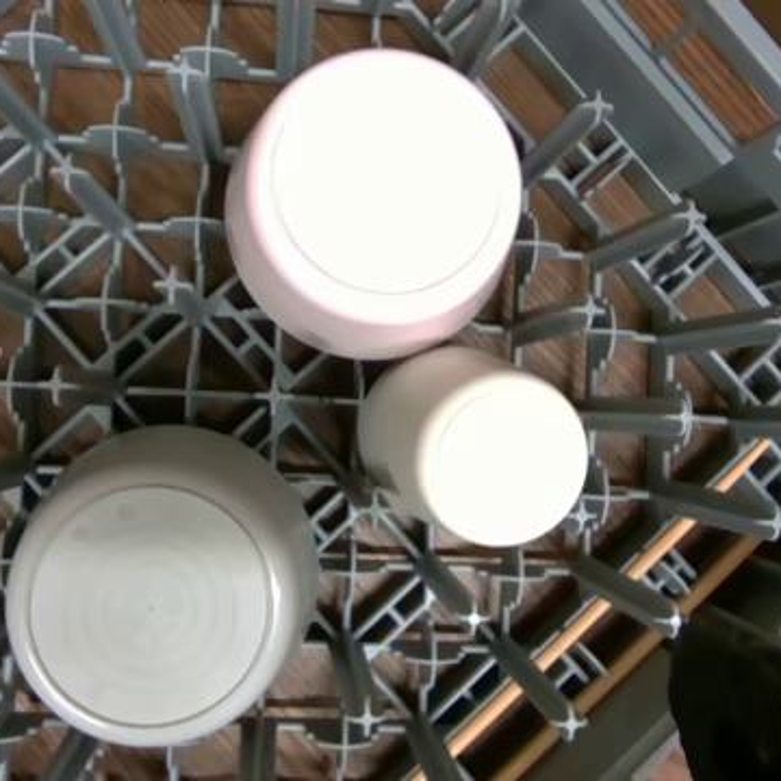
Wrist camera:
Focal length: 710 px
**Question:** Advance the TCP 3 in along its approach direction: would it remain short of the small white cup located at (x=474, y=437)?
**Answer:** yes

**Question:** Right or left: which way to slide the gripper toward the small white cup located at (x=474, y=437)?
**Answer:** right

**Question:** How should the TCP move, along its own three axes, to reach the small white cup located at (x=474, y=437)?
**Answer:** 1.7 in right, 1.5 in down, 4.9 in forward

